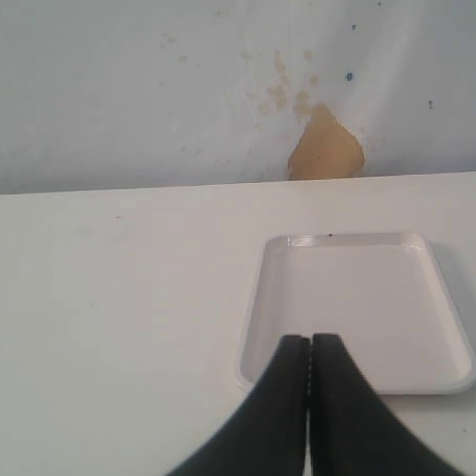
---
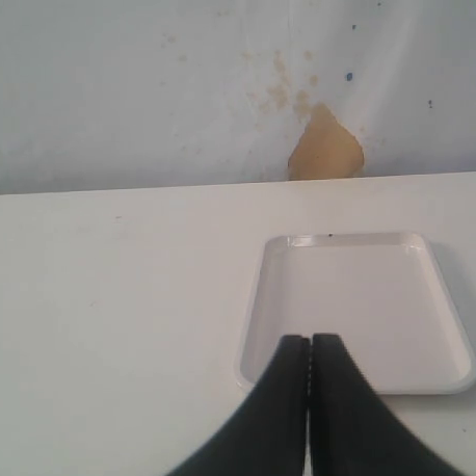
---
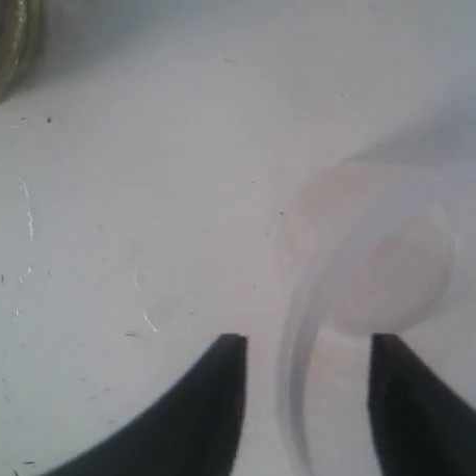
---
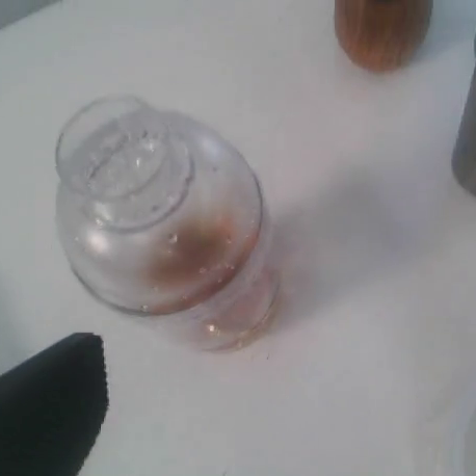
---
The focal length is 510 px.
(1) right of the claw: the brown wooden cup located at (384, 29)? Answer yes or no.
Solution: yes
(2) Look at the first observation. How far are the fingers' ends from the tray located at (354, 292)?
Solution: 358 mm
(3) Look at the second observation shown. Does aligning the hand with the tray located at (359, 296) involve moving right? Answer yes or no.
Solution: yes
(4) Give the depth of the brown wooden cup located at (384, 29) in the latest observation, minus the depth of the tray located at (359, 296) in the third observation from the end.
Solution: -90 mm
